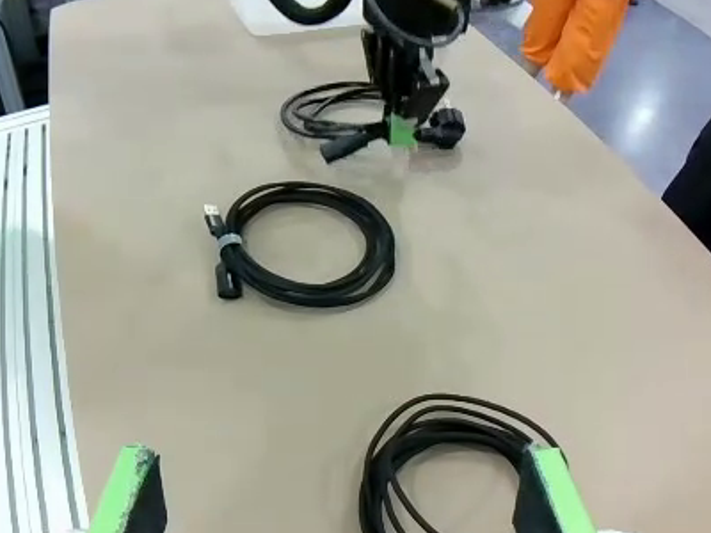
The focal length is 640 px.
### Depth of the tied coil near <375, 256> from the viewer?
0.534 m

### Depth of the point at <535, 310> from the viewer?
0.520 m

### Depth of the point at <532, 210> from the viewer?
0.610 m

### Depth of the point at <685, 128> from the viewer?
2.461 m

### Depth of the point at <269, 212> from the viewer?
0.587 m

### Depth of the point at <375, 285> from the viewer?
0.519 m

